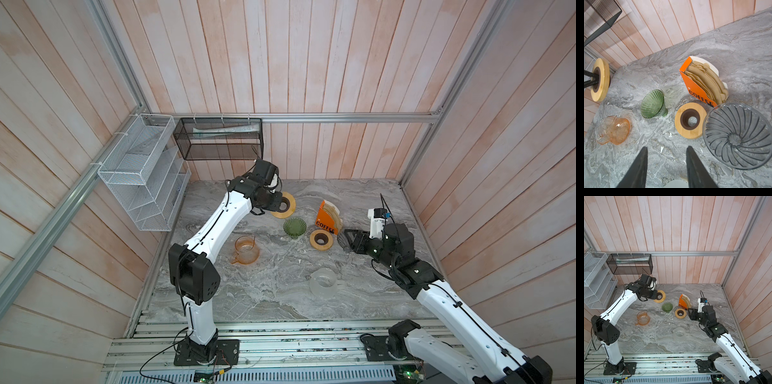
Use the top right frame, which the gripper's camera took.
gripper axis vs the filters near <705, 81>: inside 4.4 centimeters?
no
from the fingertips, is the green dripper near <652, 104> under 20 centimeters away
no
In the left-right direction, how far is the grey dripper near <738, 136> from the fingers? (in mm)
166 millimeters right
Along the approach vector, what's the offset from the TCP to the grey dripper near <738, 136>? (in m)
0.108 meters
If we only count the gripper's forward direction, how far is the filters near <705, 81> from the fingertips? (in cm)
20.2 centimeters
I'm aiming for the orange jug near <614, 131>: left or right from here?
left
